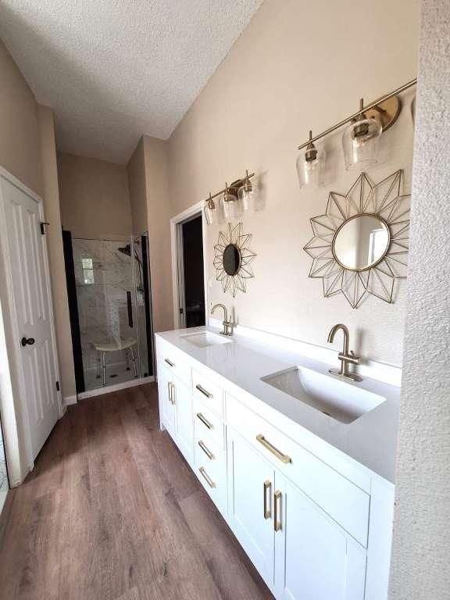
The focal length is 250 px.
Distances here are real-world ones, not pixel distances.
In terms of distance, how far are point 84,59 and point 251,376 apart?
2.54m

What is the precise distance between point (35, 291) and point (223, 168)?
1808mm

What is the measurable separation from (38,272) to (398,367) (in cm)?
257

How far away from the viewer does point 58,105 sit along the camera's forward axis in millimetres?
2332

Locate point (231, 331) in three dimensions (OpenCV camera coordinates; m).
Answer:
(0.05, 0.25, 1.97)

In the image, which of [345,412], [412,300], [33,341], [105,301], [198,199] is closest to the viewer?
[412,300]

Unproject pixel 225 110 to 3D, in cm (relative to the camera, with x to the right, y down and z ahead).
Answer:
(0, -146, 190)

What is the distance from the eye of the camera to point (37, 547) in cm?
124

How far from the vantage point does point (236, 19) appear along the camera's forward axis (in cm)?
158

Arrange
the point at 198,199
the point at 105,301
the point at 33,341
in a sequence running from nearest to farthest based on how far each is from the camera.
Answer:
the point at 33,341, the point at 198,199, the point at 105,301

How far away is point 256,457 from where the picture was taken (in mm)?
989

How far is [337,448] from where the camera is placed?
2.18ft

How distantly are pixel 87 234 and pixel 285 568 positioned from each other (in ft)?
12.0

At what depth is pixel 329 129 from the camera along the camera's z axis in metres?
1.12

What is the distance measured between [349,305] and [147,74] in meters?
2.34

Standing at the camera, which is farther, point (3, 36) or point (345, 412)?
point (3, 36)

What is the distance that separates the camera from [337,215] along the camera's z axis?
1.19m

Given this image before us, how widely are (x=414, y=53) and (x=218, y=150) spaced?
140 centimetres

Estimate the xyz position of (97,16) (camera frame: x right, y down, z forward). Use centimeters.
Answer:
(-80, -176, 154)

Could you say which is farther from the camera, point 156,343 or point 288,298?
point 156,343

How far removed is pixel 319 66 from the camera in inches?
47.4

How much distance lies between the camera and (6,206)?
1.59m

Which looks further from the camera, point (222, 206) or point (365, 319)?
point (222, 206)
